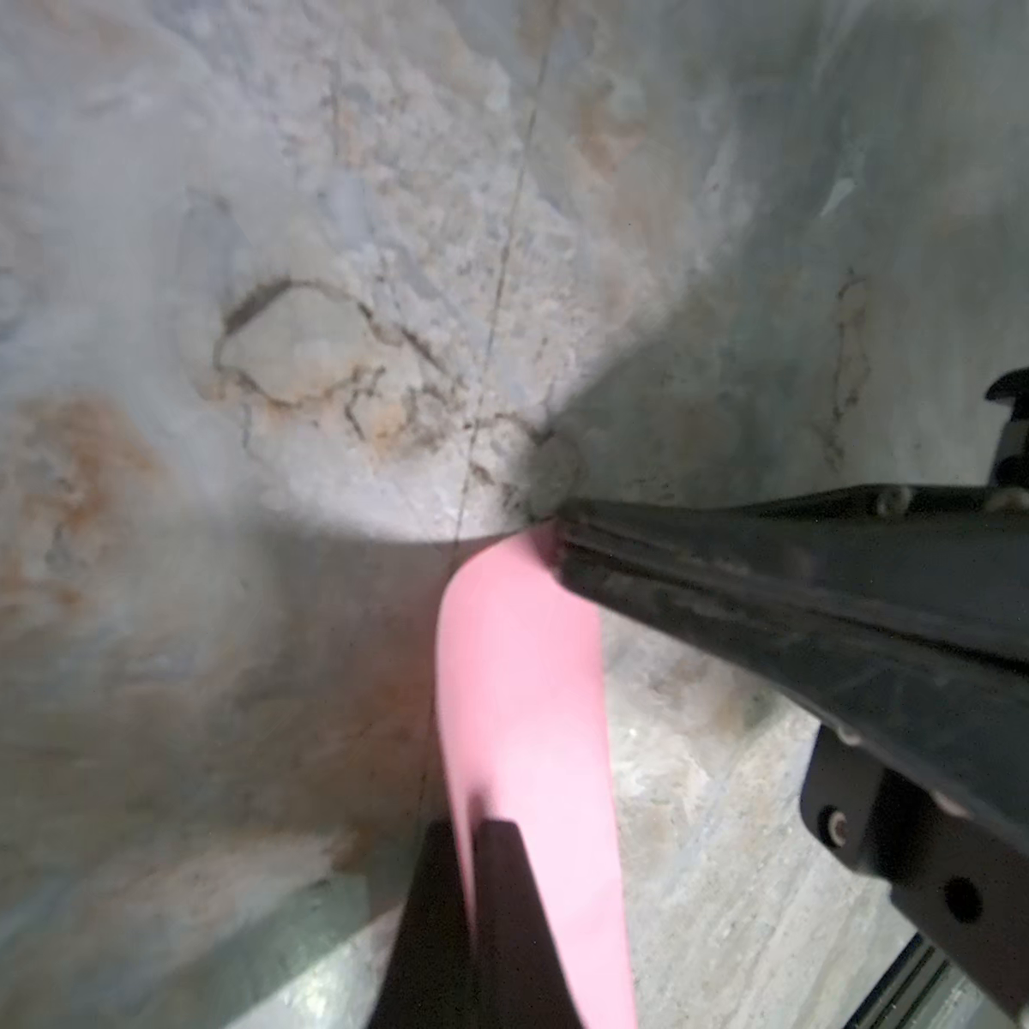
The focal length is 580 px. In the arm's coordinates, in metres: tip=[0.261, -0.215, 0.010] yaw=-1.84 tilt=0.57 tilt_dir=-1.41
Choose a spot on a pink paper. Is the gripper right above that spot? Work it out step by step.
Pink paper: pixel (522, 695)
Spot straight below the gripper: (458, 830)
Gap right in the picture ≈ 0.012 m
Gap up in the picture ≈ 0.022 m
Picture right, in the arm's axes = (cos(yaw), sin(yaw)) = (cos(-1.84), sin(-1.84)) = (-0.266, -0.964)
Picture up, in the arm's axes = (-sin(yaw), cos(yaw)) = (0.964, -0.266)
Move = gap right × picture right + gap up × picture up = 0.012 × (-0.266, -0.964) + 0.022 × (0.964, -0.266) = (0.018, -0.017) m
Target = tip + move = (0.261, -0.215) + (0.018, -0.017) = (0.279, -0.232) m
Length of the move = √(0.018² + (-0.017)²) = 0.025 m
Lined up (within 0.02 m)? 0.025 ≥ 0.02, so no
